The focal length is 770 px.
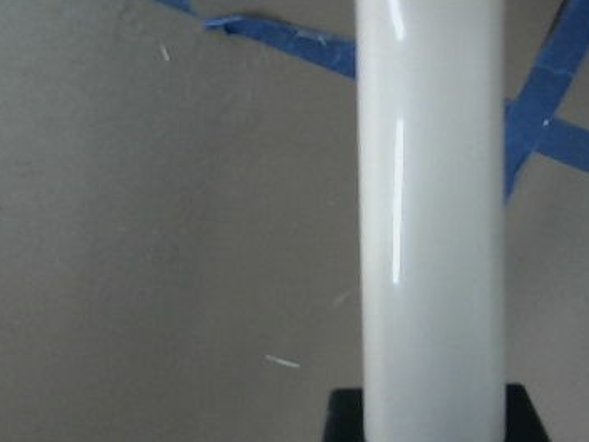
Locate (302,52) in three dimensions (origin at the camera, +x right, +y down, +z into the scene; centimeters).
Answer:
(0.2, -3.9, 17.8)

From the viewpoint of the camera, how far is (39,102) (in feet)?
0.64

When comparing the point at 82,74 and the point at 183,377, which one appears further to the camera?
the point at 183,377

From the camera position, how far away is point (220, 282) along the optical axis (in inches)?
8.35

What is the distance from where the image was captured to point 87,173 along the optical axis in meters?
0.20

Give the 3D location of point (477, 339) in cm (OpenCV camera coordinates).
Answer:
(2.9, 1.9, 12.3)

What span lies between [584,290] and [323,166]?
0.248ft

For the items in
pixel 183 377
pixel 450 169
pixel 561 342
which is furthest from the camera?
pixel 183 377

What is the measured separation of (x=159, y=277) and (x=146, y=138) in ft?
0.13

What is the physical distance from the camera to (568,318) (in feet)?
0.67

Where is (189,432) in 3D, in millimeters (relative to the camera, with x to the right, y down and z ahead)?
(-30, 62, 239)

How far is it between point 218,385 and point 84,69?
0.10 meters

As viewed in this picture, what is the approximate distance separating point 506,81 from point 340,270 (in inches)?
2.61

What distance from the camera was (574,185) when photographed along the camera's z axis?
0.603 feet

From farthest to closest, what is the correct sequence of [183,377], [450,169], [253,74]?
[183,377] > [253,74] > [450,169]

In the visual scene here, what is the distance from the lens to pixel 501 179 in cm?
12.2

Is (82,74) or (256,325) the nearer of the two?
(82,74)

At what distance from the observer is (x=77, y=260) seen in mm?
215

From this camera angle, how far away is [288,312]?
21.4 cm

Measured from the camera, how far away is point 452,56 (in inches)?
4.52

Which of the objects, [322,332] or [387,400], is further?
[322,332]

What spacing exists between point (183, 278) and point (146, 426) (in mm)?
54

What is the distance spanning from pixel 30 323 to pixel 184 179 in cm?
6.6
